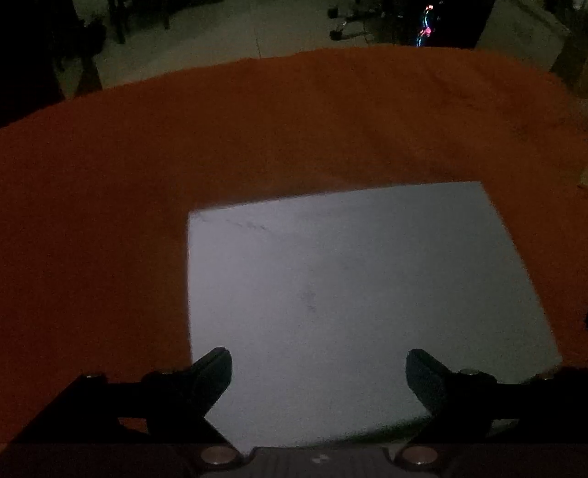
Point 319,467 and point 556,123: which one is nearer to the camera?
=> It's point 319,467.
How far is point 284,435 from me, looking through this camera, in m?
=> The depth is 0.200 meters.
I'm wondering how far point 284,435 is from point 174,55. Give it in m.
=> I'd say 1.910 meters.
How far off is point 204,113 from whoever took this picture, in m?
=> 0.442 meters or so.
camera-to-point 174,55 minus camera-to-point 451,61, in m?
=> About 1.047 meters.
Taking 0.7 meters as the threshold, is point 264,107 beyond it from the camera? Yes or no?
=> no
